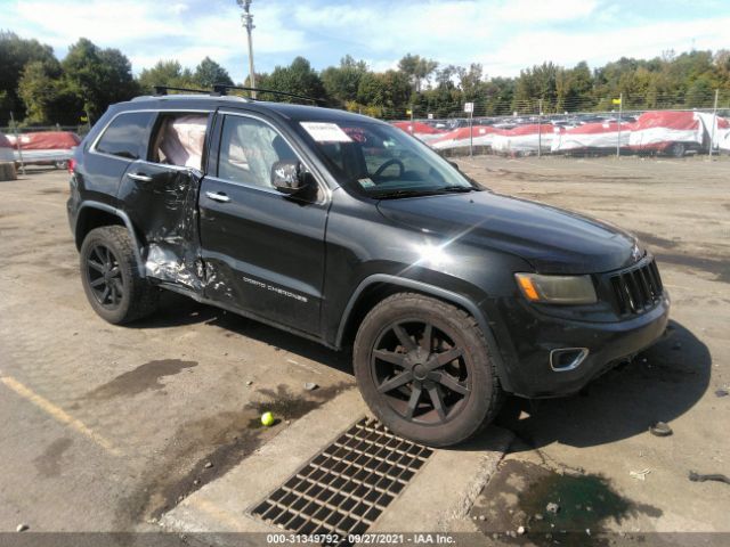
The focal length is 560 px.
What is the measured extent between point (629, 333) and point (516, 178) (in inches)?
543

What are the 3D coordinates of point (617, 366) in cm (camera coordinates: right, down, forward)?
(138, 51, 304)

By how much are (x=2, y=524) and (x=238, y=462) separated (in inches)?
41.3

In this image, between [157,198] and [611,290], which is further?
[157,198]

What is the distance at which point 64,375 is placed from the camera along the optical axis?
3.89m

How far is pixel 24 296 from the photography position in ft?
18.4

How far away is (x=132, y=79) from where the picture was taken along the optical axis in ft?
253

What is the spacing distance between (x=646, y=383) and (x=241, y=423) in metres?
2.68

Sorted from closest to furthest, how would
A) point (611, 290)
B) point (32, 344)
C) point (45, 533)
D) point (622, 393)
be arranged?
point (45, 533) → point (611, 290) → point (622, 393) → point (32, 344)

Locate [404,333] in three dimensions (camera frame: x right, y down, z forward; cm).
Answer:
(21, 32, 300)

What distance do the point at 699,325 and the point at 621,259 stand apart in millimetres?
2323

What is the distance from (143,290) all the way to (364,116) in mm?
2255

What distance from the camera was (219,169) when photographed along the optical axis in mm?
3840

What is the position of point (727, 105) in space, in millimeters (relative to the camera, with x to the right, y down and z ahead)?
(20286, -9424, 31219)

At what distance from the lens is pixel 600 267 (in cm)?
285

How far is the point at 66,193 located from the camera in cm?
1423

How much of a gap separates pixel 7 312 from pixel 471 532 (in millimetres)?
4706

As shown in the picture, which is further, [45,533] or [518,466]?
[518,466]

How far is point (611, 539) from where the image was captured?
2381 mm

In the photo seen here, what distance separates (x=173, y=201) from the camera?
13.3 ft

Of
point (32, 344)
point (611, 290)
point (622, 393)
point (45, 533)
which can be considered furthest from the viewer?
point (32, 344)

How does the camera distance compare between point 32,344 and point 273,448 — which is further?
point 32,344

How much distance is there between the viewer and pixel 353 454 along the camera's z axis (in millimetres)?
3012
